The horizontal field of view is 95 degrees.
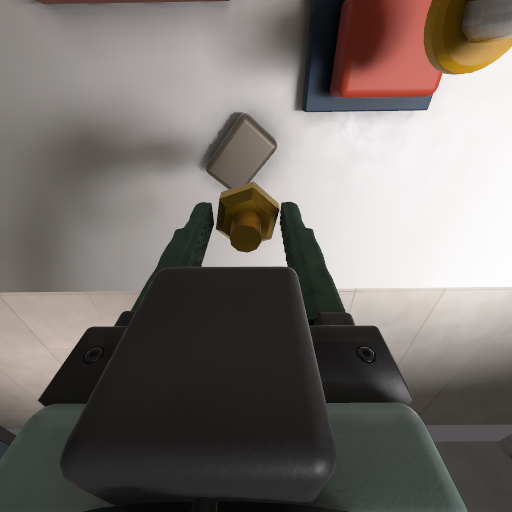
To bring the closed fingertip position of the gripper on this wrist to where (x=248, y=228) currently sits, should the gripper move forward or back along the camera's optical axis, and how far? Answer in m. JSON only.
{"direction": "back", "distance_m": 0.026}

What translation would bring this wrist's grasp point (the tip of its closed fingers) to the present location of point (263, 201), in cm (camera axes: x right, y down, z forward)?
(1.1, -0.6, -1.1)

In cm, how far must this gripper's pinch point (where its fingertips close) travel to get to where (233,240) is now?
3.0

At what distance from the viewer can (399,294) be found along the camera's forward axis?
5.209 ft

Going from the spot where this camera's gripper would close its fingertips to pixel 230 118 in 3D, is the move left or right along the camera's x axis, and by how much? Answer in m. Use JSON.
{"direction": "left", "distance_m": 0.027}

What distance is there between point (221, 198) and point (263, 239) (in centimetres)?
4.1

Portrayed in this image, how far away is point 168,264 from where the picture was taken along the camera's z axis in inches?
4.08

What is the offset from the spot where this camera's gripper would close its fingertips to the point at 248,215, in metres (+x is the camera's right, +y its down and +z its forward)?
(0.002, 0.004, -0.016)

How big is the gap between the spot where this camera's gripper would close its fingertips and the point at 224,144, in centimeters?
17.7

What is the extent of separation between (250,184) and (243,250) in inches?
1.80

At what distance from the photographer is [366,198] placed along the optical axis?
37.6 centimetres

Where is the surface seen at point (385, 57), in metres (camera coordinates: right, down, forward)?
(0.121, -0.186, 0.219)

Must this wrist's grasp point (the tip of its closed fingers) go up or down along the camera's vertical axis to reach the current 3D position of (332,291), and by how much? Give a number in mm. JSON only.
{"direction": "down", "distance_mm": 44}

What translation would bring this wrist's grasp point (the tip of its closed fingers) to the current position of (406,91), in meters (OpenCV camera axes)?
(0.158, -0.135, 0.069)

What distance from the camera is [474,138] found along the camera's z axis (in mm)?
326

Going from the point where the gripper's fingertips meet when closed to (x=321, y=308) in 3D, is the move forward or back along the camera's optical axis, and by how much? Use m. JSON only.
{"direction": "back", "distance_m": 0.084}

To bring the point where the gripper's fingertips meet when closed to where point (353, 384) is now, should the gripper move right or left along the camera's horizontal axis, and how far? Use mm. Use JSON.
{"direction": "right", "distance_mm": 28}

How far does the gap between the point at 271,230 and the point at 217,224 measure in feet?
0.127

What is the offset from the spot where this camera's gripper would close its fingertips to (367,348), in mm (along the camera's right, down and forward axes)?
(34, 54, -107)

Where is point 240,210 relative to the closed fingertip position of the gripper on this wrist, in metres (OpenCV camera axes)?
(-0.004, 0.000, -0.011)
